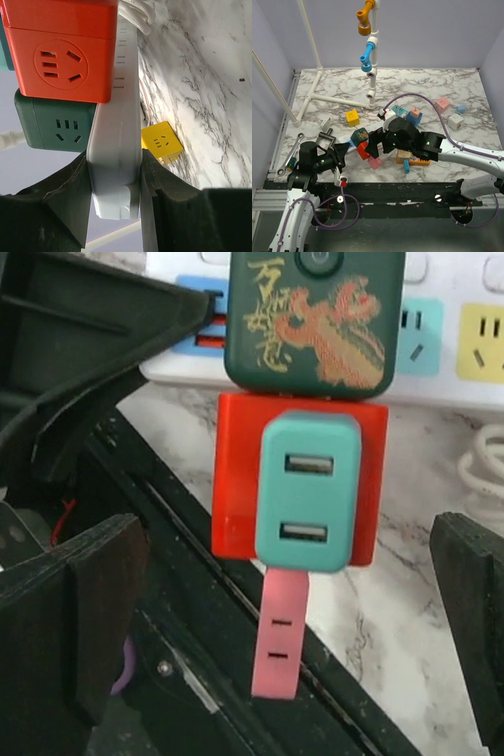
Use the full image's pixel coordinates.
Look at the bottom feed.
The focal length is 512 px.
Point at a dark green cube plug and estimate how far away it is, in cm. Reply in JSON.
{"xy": [310, 307], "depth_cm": 16.3}
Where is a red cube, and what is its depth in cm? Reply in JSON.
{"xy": [236, 481], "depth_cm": 17.5}
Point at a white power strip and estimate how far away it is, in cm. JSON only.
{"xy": [500, 339], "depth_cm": 22.5}
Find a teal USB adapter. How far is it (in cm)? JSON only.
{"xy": [308, 489], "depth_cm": 13.3}
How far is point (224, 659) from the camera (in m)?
0.363
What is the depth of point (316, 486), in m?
0.133
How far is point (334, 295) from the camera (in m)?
0.163
